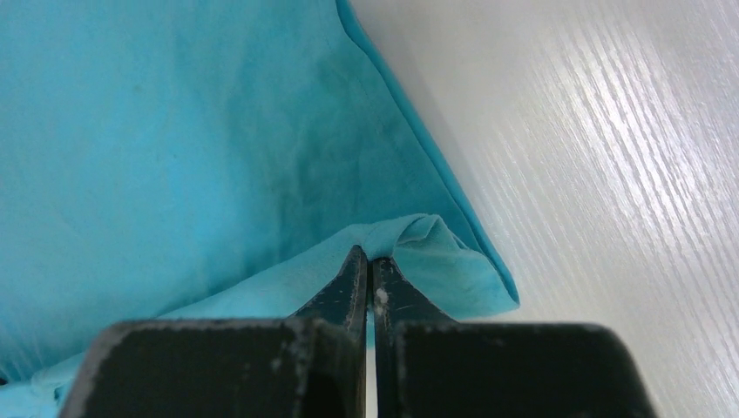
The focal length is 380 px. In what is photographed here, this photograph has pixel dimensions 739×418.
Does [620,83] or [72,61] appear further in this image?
[72,61]

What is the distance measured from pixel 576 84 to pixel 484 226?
2.94 inches

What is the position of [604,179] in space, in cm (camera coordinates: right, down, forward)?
(10.1, -1.3, 16.2)

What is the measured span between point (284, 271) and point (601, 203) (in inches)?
6.50

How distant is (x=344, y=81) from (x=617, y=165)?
130 millimetres

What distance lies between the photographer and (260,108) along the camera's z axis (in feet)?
0.683

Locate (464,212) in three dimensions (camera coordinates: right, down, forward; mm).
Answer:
(46, 1, 188)

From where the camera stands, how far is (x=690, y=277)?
163 millimetres

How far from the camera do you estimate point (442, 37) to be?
16.5 cm

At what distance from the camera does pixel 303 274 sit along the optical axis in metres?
0.208

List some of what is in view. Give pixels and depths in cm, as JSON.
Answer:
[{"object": "blue shirt", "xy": [174, 130], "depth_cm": 23.3}]

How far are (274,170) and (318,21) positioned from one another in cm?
8.4

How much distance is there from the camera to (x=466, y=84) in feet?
0.552

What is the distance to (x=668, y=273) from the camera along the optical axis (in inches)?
6.52

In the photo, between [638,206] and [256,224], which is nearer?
[638,206]

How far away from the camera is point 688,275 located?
16.3 cm

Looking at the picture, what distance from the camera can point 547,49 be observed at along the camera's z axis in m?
0.153
